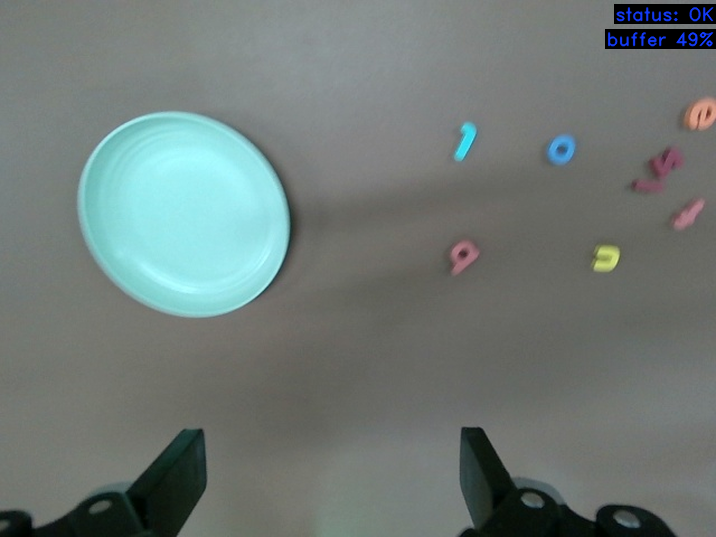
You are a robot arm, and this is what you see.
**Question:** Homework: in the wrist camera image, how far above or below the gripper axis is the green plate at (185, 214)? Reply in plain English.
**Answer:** 0.097 meters up relative to the gripper axis.

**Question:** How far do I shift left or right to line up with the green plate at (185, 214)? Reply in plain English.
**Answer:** From here, 0.166 meters left.

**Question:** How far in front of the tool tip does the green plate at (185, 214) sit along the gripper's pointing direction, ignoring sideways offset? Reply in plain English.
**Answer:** Still 0.276 meters.

